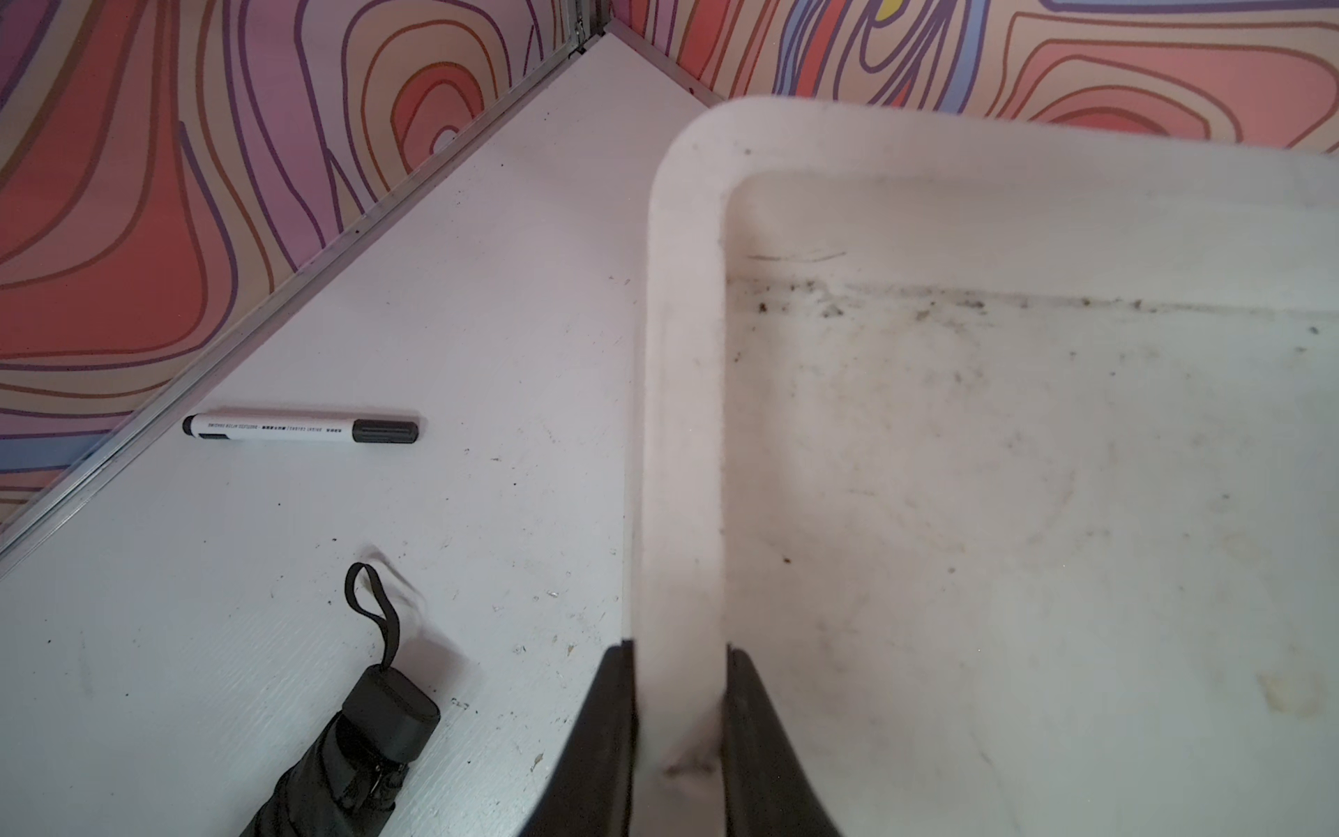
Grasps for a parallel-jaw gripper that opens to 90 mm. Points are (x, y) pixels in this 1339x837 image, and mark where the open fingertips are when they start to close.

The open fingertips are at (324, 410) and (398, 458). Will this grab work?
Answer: No

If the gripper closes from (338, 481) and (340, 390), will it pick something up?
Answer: Yes

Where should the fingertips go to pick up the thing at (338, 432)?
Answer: [[282, 473], [302, 386]]

